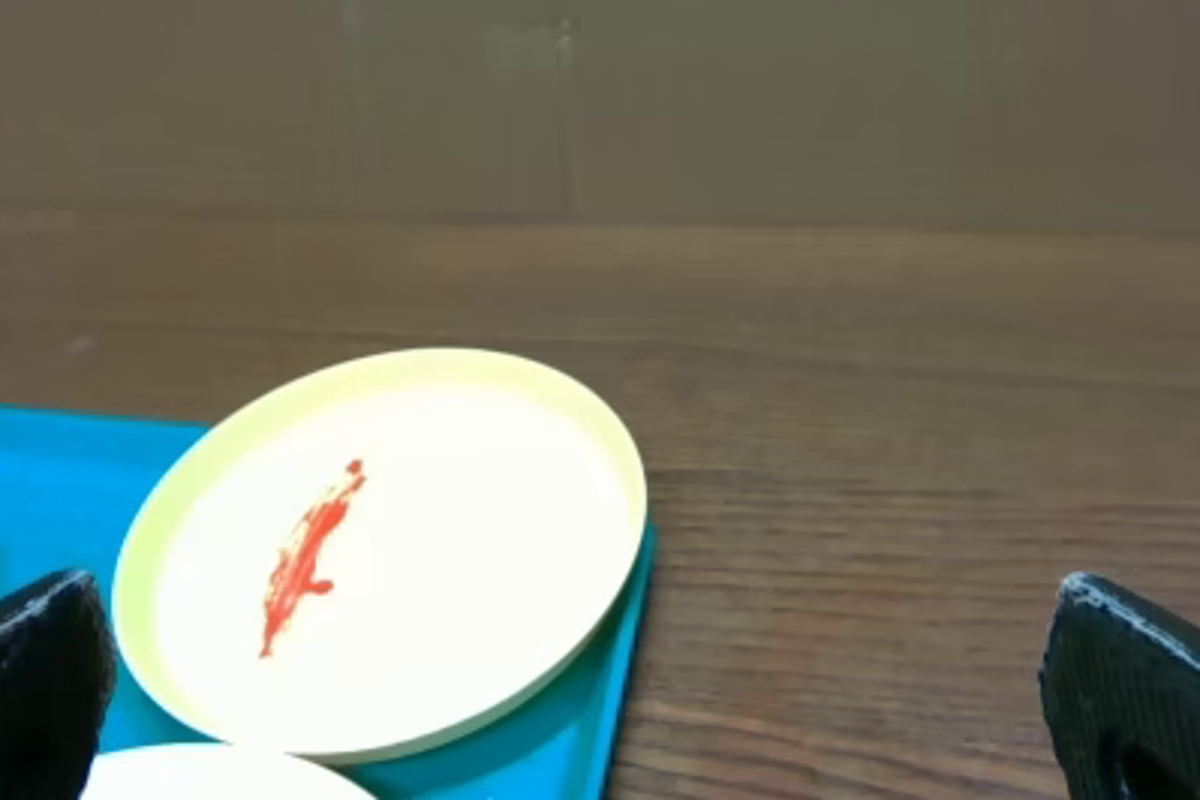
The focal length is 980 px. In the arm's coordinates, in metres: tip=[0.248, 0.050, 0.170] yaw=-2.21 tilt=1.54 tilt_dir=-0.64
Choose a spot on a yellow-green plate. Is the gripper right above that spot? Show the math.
Yellow-green plate: at (386, 542)
Spot straight below the gripper: below the picture
Error right in the picture ≈ -0.083 m
Error up in the picture ≈ 0.215 m
Picture right, in the arm's axes = (cos(yaw), sin(yaw)) = (cos(-2.21), sin(-2.21)) = (-0.597, -0.803)
Picture up, in the arm's axes = (-sin(yaw), cos(yaw)) = (0.803, -0.597)
Move = error right * picture right + error up * picture up = -0.083 * (-0.597, -0.803) + 0.215 * (0.803, -0.597) = (0.222, -0.062) m
Target = tip + move = (0.248, 0.050) + (0.222, -0.062) = (0.470, -0.012) m
Length of the move = sqrt(0.222^2 + (-0.062)^2) = 0.230 m
Lined up (within 0.02 m)? 0.230 >= 0.02, so no
